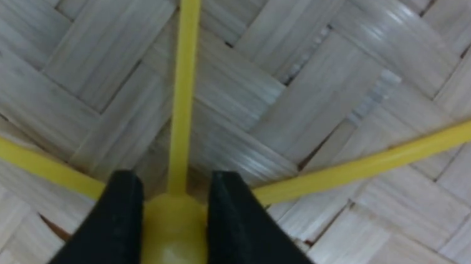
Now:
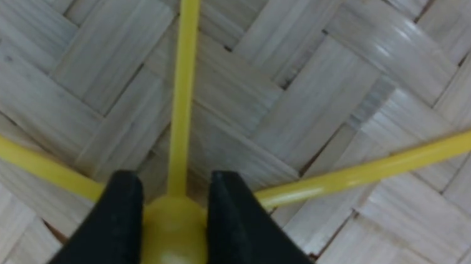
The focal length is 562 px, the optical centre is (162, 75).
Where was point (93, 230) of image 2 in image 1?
on the gripper
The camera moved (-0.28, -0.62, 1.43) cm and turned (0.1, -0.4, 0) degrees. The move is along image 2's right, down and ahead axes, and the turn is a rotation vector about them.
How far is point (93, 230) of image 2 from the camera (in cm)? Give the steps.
Same point in image 1: it moves with the camera, so can't triangulate
Depth ≈ 9.1 cm
